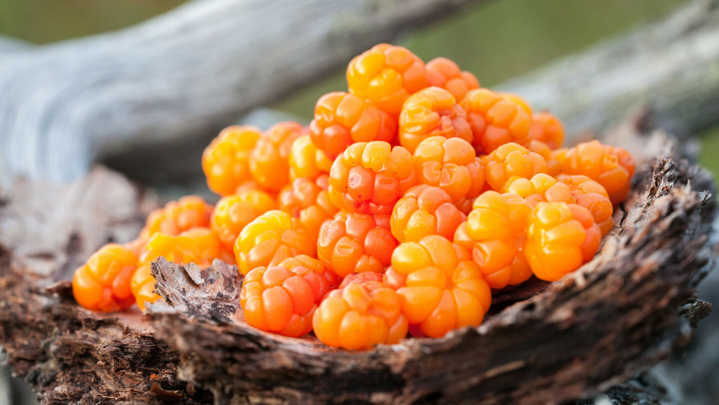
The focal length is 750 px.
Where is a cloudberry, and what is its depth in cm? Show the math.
Location: (439, 286)
Edges: (398, 246), (477, 325)
Size in the image = √((477 - 398)² + (325 - 246)²) = 112 px
Physical size ≈ 1.9 cm
Depth = focal length × physical size / size in the image = 750 × 1.9 / 112 = 12.7 cm
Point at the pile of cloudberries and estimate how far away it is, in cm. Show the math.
Location: (383, 208)
Edges: (77, 273), (633, 165)
Size in the image = √((633 - 77)² + (273 - 165)²) = 566 px
Physical size ≈ 11.1 cm
Depth = focal length × physical size / size in the image = 750 × 11.1 / 566 = 14.7 cm
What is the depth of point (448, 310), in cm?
12.9
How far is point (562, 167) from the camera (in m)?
0.160
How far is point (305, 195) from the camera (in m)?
0.160
